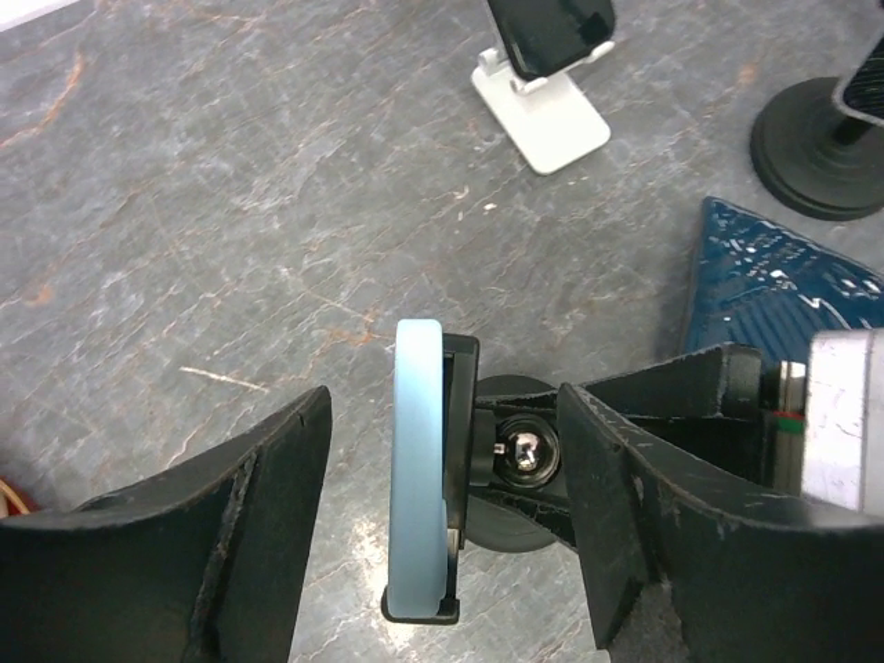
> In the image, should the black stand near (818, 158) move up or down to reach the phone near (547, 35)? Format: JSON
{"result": "up"}
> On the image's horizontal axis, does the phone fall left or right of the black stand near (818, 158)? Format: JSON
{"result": "left"}
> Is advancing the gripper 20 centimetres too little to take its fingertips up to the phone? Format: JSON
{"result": true}
